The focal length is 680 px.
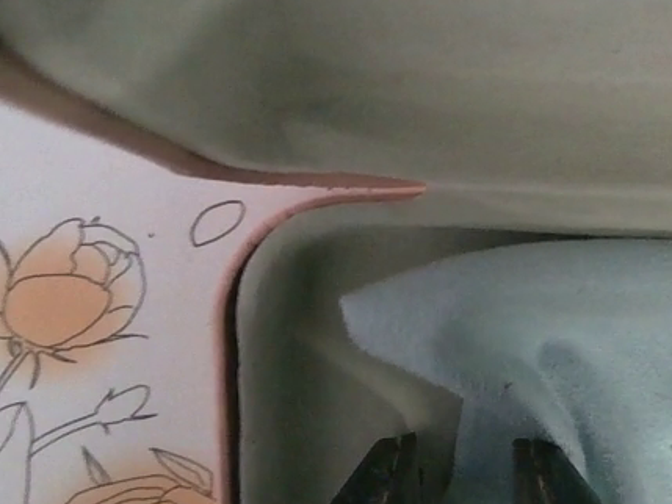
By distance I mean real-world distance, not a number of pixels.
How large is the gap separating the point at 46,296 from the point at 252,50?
0.140 feet

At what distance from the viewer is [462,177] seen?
0.088 meters

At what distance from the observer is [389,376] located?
9.7 cm

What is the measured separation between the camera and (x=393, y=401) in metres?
0.097

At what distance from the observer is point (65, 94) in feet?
0.303

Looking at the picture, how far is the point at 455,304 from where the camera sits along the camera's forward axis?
91 millimetres

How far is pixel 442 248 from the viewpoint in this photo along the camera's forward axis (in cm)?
9.4

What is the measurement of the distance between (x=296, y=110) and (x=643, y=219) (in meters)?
0.049

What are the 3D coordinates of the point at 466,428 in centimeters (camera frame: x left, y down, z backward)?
(-1.9, 2.5, -9.5)

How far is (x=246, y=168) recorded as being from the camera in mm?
94

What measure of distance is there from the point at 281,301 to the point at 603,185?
4.6 centimetres

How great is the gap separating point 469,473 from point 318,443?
22 mm

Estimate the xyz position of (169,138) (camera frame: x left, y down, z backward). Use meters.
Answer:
(0.021, -0.015, -0.092)

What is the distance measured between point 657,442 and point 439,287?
42 mm

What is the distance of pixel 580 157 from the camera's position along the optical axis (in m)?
0.086

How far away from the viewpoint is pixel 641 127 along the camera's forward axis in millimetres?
84

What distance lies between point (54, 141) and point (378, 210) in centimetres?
4.2

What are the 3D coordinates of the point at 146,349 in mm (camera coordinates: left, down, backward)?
(25, 13, -98)
